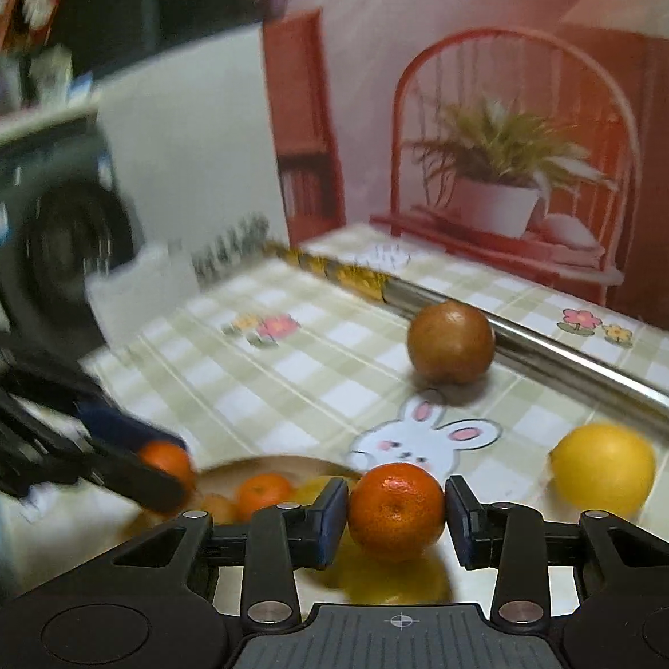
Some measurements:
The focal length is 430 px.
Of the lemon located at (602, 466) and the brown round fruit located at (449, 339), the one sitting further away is the brown round fruit.
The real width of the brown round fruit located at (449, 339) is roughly 6.4 centimeters.
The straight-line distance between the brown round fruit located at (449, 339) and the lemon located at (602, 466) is 13.8 centimeters.
